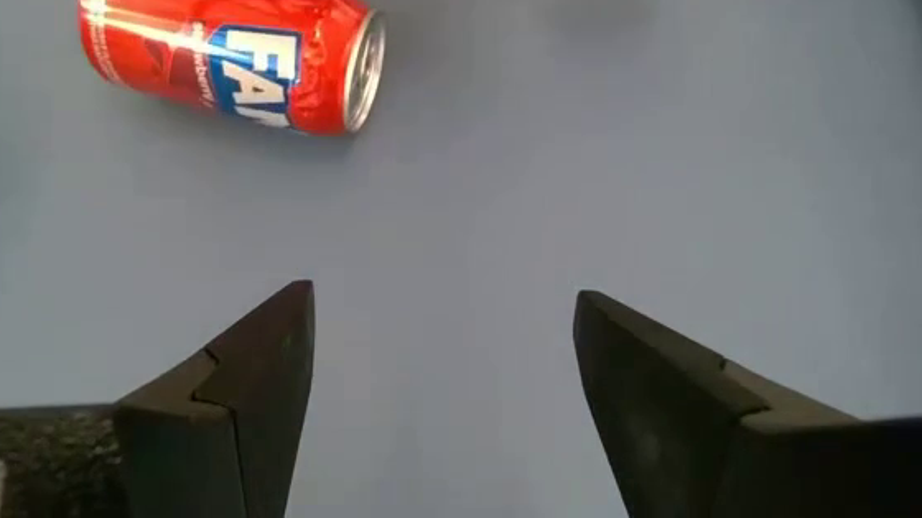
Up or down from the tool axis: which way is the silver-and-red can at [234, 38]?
up

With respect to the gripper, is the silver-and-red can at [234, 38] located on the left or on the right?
left

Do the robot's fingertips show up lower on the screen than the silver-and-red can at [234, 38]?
yes

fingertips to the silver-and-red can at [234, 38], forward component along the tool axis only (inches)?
4.8

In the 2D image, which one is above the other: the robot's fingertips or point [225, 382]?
the robot's fingertips

